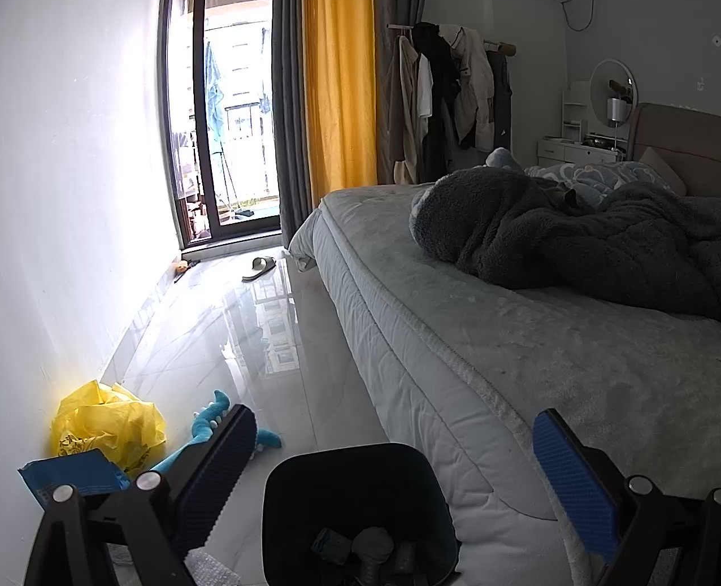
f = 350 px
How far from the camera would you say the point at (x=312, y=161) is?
It's 190.1 centimetres away.
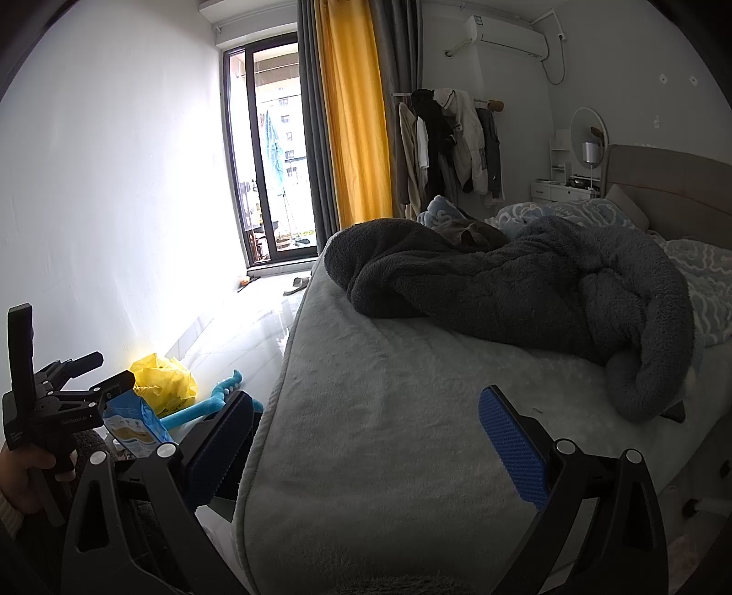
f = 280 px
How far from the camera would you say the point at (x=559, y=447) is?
It's 6.2 centimetres away.
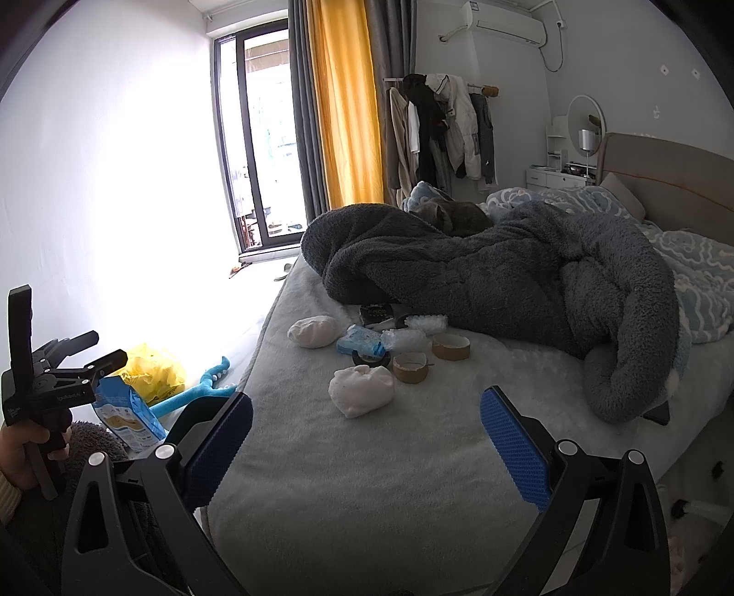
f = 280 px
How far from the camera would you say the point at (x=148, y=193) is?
It's 109.5 centimetres away.
